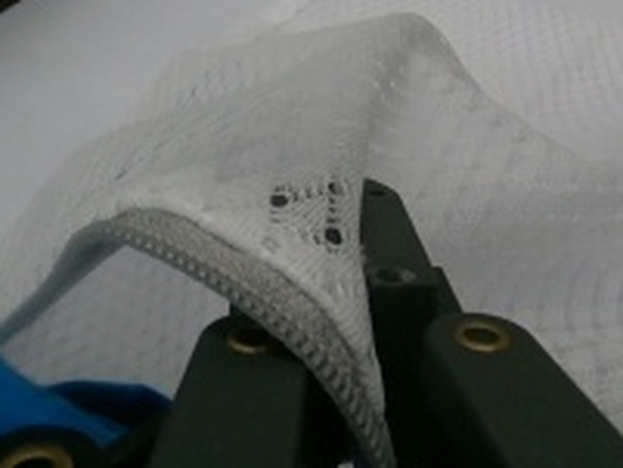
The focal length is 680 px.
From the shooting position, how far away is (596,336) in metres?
0.19

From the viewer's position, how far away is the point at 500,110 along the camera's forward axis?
243mm

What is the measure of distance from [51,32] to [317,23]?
130mm

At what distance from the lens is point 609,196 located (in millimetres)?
218

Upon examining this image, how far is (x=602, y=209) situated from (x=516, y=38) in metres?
0.11

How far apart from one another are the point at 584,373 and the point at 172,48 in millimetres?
220

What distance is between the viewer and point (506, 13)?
0.30 metres

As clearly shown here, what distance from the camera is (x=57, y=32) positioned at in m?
0.32

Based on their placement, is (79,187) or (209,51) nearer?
(79,187)

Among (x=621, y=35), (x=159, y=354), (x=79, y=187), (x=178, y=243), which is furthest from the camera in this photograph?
(x=621, y=35)

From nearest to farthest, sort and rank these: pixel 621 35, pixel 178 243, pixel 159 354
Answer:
pixel 178 243 → pixel 159 354 → pixel 621 35

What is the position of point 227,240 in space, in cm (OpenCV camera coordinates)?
(-1.1, 0.1, 8.5)

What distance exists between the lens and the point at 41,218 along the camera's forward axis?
0.761 feet

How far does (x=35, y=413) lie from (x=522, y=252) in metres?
0.14

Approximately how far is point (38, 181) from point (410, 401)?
206mm

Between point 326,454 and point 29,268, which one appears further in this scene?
point 29,268

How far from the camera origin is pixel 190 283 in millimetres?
212

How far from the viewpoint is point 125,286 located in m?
0.21

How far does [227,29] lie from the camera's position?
1.023 feet

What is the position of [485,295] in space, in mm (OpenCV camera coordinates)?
(51, 18, 202)

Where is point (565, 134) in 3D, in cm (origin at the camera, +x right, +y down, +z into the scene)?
(9.3, -3.6, 24.8)
